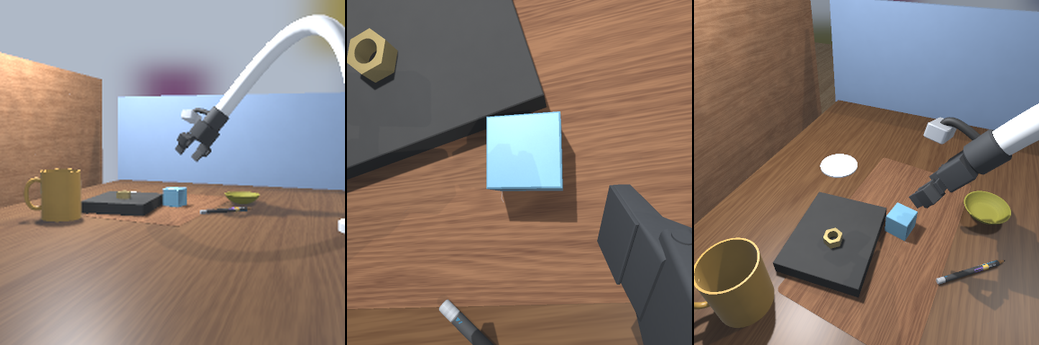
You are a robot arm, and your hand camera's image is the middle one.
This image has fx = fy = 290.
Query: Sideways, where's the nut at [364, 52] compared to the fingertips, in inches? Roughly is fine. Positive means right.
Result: -4
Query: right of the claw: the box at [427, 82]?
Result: Nope
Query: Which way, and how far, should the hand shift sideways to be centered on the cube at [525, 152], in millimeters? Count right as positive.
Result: 30
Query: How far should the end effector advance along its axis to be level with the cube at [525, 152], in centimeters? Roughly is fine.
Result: 9
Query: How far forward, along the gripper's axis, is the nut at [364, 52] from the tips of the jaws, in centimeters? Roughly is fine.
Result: 18
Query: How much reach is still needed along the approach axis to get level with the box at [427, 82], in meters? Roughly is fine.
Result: 0.16
